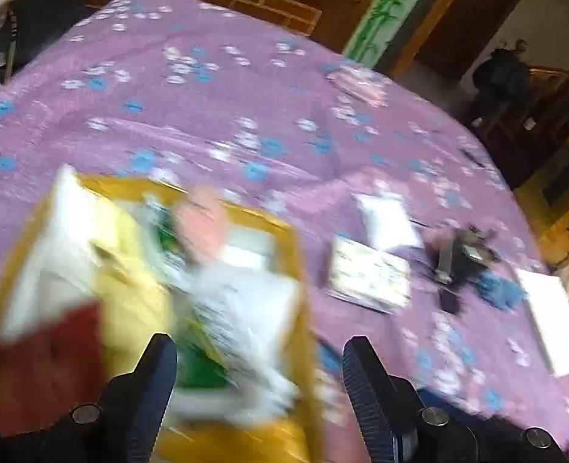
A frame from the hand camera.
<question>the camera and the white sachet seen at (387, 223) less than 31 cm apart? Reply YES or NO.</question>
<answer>NO</answer>
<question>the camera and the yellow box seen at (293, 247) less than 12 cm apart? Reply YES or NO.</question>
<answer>NO</answer>
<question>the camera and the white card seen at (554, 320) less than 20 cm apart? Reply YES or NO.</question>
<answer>NO</answer>
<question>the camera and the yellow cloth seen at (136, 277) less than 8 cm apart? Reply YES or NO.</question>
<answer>NO</answer>
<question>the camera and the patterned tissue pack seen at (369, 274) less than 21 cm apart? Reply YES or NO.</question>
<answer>NO</answer>
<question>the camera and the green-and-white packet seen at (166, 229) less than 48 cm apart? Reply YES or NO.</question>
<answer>YES</answer>
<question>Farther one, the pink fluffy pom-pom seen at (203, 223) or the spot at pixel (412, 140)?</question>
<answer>the spot at pixel (412, 140)</answer>
